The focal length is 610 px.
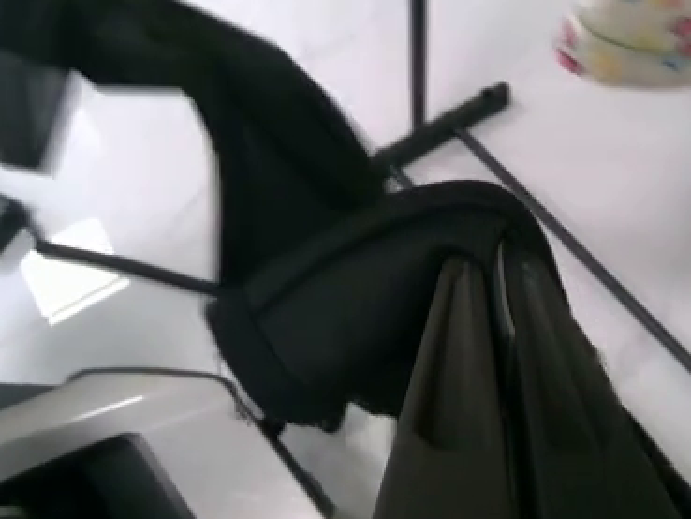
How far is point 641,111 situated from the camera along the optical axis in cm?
102.4

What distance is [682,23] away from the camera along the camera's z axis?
30.8 centimetres

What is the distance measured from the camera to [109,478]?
591 mm

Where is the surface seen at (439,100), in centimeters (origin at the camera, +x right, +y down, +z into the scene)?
(17.1, -28.7, 109.3)

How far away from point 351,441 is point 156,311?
359 mm

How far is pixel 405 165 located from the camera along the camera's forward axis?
1.03 meters

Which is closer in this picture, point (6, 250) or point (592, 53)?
point (592, 53)

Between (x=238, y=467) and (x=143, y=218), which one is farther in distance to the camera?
(x=143, y=218)

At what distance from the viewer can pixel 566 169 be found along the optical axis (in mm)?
987

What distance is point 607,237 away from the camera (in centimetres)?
91.6

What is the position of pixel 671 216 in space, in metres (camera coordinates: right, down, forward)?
(0.527, -0.071, 0.918)

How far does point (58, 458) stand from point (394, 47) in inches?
35.01

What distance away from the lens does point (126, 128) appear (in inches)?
44.81

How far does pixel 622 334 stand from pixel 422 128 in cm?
45.6

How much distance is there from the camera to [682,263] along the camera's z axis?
2.875ft

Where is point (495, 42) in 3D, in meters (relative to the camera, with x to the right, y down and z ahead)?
(0.288, -0.417, 1.144)

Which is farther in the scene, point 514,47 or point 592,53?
point 514,47

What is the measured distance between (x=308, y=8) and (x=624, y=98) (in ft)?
2.10

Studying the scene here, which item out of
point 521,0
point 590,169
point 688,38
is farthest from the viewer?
point 521,0

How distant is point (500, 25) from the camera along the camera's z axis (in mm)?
1163

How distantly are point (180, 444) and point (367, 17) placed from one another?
91.7cm

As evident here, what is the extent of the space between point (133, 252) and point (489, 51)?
2.373 feet

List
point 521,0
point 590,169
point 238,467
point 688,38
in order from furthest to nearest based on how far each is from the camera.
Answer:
point 521,0, point 590,169, point 238,467, point 688,38
